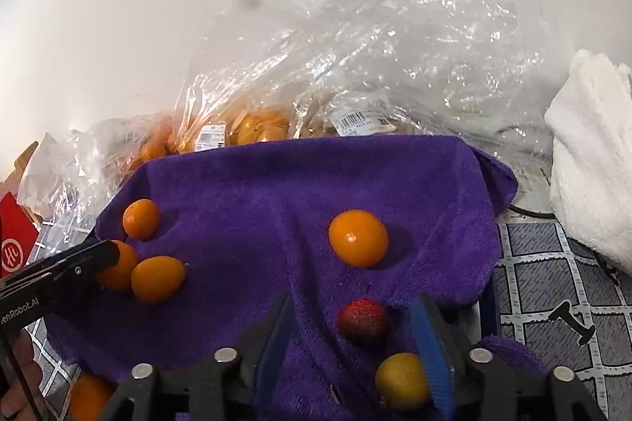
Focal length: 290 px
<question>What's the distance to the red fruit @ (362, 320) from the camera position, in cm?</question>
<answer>13.0 cm.</answer>
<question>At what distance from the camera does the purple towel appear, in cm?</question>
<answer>23.5 cm.</answer>
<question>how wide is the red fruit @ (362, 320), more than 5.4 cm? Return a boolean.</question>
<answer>False</answer>
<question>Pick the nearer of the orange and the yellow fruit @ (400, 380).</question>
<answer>The yellow fruit.</answer>
